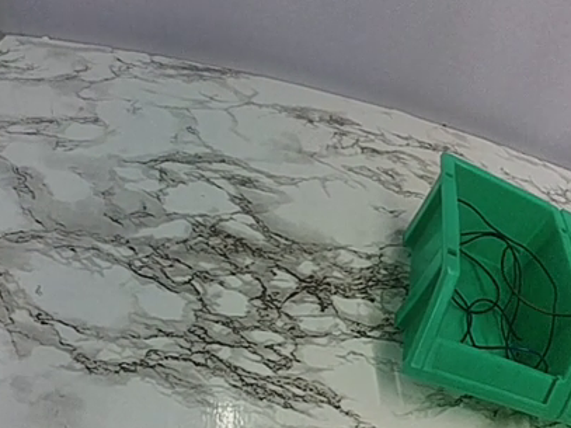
The depth of the point at <393, 104> is 62.1 cm.
Comparing how far the point at <150, 215> and the point at <136, 14> are from the camera, the farther is the point at <136, 14>.
The range from the camera to the point at <119, 407> is 22.2 cm.
The z-distance from the camera to the point at <243, 59> is 56.7 cm.
In this photo, of the point at <477, 63> and the point at <139, 414>, the more distant one is the point at <477, 63>.
The actual distance between the point at <477, 63> and the point at <150, 215> is close to 47.9 cm.
The distance of the point at <393, 104> from the point at <243, 59> is about 21.0 cm.
The real-world distance between the point at <136, 14> and the point at <119, 407> is approximately 46.0 cm.
